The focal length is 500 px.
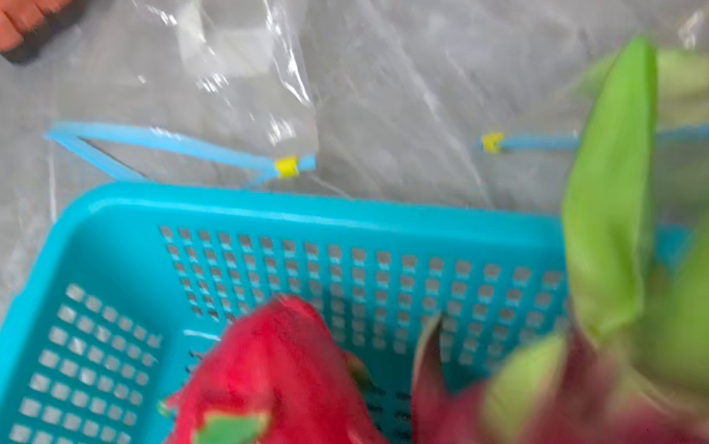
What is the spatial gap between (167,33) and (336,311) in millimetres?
315

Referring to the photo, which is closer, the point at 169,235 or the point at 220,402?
the point at 220,402

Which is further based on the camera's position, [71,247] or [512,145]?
[512,145]

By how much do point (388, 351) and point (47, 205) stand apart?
0.920 ft

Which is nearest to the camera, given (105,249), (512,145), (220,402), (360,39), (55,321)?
(220,402)

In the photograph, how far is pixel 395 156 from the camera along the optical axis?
14.22 inches

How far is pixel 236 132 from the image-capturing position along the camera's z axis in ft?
1.237

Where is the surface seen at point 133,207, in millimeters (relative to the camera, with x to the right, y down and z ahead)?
(-108, -6, 225)

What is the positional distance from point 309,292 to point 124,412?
0.125 metres

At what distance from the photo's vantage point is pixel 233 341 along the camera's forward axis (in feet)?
0.613

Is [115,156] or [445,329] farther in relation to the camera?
[115,156]

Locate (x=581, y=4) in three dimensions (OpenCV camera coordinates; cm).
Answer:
(15.8, -14.9, 41.8)

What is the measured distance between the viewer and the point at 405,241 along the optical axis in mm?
217

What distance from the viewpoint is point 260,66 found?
40.8 cm

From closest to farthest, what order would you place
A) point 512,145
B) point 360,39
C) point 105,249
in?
point 105,249
point 512,145
point 360,39

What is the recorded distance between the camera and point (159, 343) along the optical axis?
0.282m

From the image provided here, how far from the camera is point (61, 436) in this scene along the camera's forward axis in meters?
0.214

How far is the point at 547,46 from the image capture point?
40.1 centimetres

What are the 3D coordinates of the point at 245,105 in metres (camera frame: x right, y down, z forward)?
(-0.089, -0.088, 0.389)

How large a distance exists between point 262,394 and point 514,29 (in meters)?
0.338

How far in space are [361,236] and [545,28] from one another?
269 mm

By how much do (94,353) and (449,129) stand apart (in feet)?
0.893

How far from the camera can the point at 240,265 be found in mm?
246
